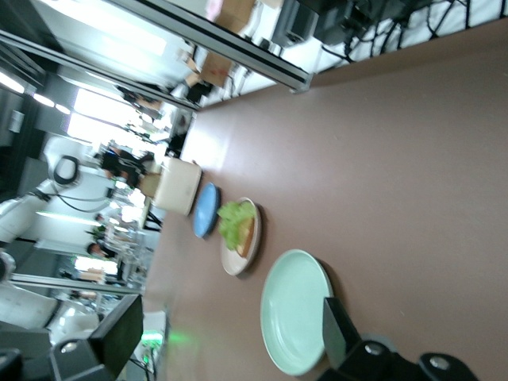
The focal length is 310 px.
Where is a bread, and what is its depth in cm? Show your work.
Pixel: (246, 226)
Opposite edges: (243, 257), (247, 218)
Span in pixels = sqrt((247 - 243)**2 + (257 - 218)**2) = 39 px
Real span ~ 9.5 cm
Distance = focal length * real span / span in pixels = 310 * 9.5 / 39 = 75.5 cm
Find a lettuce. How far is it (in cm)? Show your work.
Pixel: (232, 213)
Opposite edges: (236, 202), (236, 246)
Span in pixels = 246 - 202 = 44 px
Real span ~ 11.1 cm
Distance = focal length * real span / span in pixels = 310 * 11.1 / 44 = 78.2 cm
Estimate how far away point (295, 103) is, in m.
0.76
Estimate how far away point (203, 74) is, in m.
1.40
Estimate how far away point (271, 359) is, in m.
0.53
